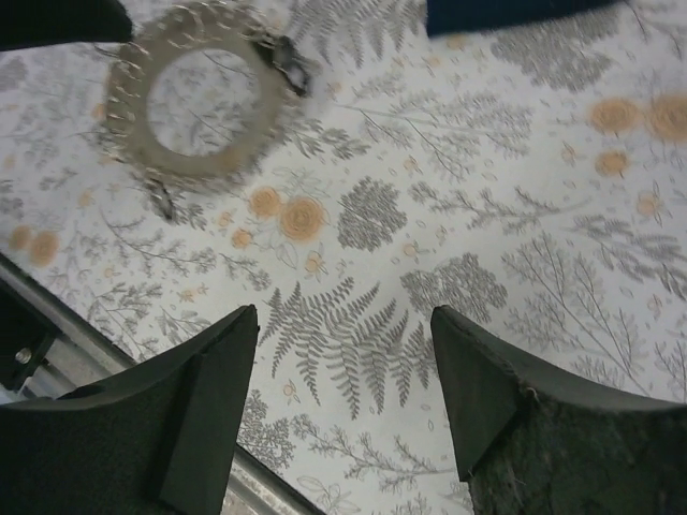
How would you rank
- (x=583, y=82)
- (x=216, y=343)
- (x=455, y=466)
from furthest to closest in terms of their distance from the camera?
(x=583, y=82), (x=455, y=466), (x=216, y=343)

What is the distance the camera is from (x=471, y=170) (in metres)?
0.33

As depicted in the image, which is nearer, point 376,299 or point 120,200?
point 376,299

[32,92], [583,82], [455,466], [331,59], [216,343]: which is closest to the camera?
[216,343]

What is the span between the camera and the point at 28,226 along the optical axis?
1.475ft

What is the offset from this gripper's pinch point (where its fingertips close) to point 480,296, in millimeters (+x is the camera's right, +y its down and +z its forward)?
(96, 6, 153)

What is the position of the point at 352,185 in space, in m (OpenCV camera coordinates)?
(0.004, -0.065, 0.352)

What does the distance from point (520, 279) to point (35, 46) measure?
1.023ft

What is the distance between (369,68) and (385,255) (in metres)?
0.18

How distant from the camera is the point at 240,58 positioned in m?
0.42

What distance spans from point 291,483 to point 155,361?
25.6 cm

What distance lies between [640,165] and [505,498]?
29.6cm

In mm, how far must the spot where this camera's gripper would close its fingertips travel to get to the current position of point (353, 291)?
181

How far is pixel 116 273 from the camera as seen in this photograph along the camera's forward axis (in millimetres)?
401

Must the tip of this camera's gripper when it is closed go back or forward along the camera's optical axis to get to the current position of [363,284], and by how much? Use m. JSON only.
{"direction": "forward", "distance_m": 0.180}

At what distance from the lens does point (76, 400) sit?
2.65 inches

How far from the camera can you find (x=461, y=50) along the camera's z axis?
0.35 m

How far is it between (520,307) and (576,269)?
46mm

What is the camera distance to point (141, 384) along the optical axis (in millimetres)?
78

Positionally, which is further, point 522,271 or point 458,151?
point 458,151

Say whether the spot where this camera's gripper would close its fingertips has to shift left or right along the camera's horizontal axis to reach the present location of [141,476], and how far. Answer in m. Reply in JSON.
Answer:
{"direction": "left", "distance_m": 0.033}

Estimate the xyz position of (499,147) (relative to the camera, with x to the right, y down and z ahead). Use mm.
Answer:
(118, -89, 325)

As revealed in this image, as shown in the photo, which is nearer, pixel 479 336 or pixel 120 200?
pixel 479 336

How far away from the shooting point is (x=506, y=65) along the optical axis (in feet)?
1.11

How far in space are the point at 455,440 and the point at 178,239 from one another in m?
0.33

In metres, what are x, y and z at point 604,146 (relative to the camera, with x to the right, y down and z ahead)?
(0.187, -0.084, 0.303)

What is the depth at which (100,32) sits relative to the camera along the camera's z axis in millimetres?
215
